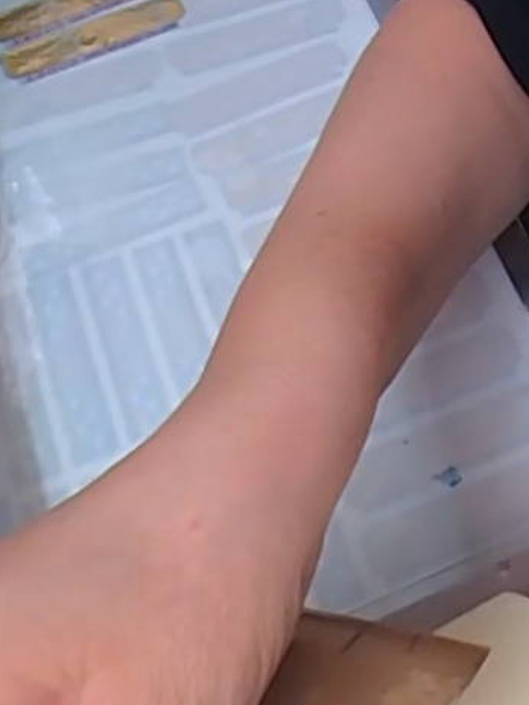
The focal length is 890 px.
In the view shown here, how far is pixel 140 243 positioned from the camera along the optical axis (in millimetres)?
414

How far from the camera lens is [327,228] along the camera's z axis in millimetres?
247

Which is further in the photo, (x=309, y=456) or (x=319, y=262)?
(x=319, y=262)

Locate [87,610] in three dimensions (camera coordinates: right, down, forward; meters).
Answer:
(-0.034, 0.050, 0.190)

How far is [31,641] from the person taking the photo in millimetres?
189

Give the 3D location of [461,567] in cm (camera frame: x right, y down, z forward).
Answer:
(8.0, 8.6, 36.3)

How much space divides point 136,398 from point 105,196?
101mm

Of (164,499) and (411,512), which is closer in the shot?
(164,499)

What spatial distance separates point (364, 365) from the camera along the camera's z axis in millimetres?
221

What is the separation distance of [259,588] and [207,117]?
0.962ft

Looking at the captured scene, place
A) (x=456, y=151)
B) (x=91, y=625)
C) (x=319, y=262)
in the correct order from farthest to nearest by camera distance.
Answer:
(x=456, y=151) → (x=319, y=262) → (x=91, y=625)

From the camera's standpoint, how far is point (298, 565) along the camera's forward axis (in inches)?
7.85

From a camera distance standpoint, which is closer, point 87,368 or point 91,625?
point 91,625

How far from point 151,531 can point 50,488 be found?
0.199 m

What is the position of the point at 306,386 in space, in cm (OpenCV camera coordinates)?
(1.0, 0.8, 21.3)

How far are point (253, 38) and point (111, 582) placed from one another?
0.334 m

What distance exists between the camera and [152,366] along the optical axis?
397mm

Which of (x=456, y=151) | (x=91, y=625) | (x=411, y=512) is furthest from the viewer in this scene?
(x=411, y=512)

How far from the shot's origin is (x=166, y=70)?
0.446 metres

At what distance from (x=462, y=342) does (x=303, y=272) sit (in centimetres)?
17.5

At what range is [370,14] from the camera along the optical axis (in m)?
0.453

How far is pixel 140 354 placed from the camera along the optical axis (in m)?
0.399

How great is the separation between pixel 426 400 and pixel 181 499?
20.5 centimetres
